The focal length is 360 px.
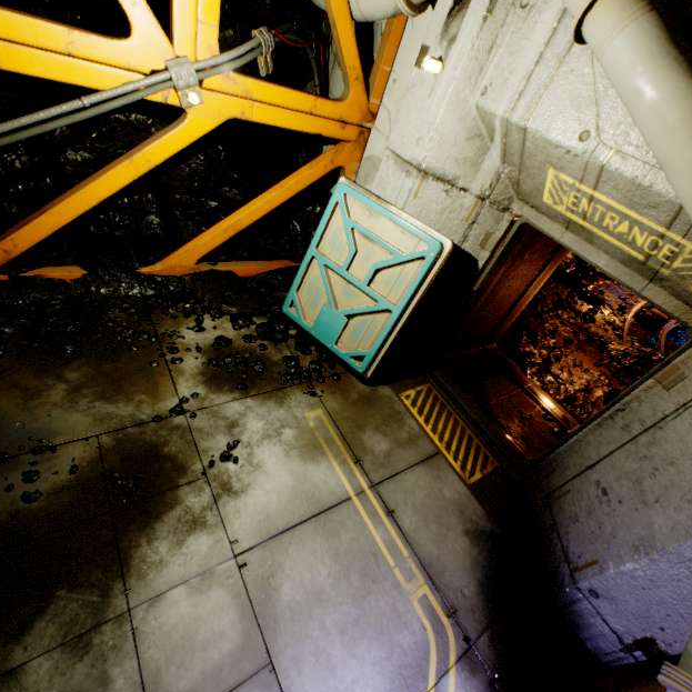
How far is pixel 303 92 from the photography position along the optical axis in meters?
4.25

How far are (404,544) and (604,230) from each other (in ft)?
11.1

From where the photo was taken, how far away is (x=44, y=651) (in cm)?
222

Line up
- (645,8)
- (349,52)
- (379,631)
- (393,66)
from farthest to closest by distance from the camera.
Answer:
(393,66) → (349,52) → (379,631) → (645,8)

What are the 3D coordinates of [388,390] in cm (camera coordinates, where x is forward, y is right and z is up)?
(487, 58, -61)

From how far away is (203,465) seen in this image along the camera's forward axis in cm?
336

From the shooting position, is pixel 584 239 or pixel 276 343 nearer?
pixel 584 239

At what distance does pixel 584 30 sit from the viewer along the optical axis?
247 centimetres

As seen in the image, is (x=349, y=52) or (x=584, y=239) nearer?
(x=584, y=239)

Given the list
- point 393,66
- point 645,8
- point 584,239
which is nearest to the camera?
point 645,8

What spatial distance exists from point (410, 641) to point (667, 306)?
3.46 metres

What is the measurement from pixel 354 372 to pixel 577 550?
119 inches

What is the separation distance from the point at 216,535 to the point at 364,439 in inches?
72.3

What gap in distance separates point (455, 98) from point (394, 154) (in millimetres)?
864

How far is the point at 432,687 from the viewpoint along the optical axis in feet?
8.83

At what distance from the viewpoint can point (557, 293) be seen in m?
8.91

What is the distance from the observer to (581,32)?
254 cm

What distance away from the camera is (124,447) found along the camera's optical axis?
128 inches

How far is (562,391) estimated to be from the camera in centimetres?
597

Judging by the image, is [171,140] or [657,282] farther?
[171,140]

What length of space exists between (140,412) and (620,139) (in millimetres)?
4685

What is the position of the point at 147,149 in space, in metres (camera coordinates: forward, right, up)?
(3.79, -2.11, 2.08)

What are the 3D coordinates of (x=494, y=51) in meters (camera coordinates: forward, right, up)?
(3.21, 1.33, 2.64)
